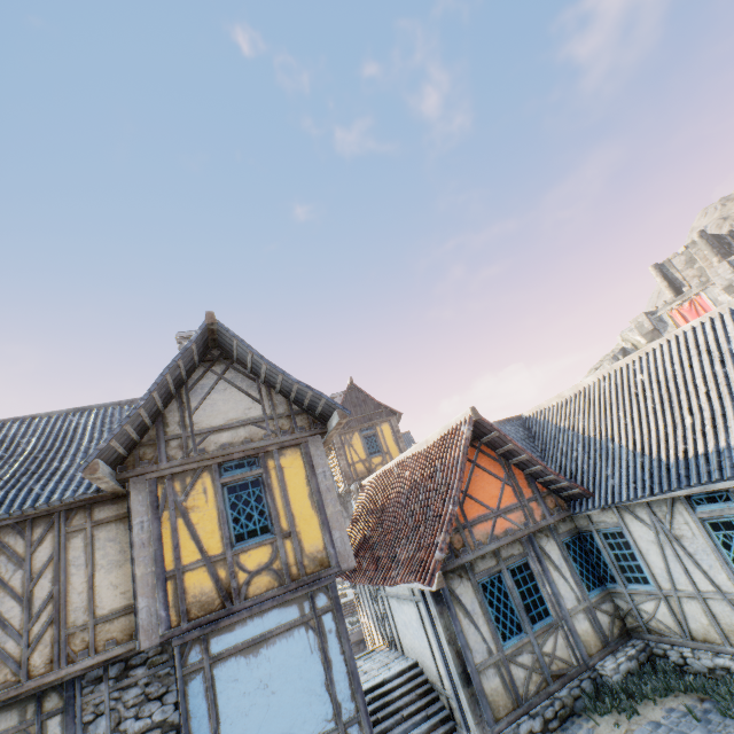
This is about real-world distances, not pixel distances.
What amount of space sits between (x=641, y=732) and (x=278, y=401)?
9354 millimetres

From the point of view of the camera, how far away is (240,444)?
8.34 meters

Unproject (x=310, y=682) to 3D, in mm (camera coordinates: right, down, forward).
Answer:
(-1042, 5798, 6734)

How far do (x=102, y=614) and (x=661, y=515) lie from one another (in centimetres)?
1142

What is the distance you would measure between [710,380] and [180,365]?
10957mm

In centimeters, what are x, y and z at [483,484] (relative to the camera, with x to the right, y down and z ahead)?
(281, 284, 887)

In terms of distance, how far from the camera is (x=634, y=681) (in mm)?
7508

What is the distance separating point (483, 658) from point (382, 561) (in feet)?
9.99

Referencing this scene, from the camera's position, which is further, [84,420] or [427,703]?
[84,420]

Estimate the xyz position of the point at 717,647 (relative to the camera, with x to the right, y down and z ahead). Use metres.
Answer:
(6.81, 5.45, 7.14)

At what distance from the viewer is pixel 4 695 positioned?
243 inches

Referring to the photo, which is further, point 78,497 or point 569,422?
point 569,422

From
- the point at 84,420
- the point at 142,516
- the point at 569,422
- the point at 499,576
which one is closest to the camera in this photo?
the point at 142,516

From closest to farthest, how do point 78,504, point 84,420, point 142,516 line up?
1. point 142,516
2. point 78,504
3. point 84,420

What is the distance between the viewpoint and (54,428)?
957cm

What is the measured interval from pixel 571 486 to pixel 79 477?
11.2m

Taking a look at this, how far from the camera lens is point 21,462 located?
8.38m

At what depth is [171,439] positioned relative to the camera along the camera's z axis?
26.1ft

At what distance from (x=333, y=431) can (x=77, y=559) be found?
5664 mm

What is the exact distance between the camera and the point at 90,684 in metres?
6.97

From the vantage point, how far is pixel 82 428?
9555mm

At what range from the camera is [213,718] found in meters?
6.12

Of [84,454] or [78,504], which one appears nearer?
[78,504]
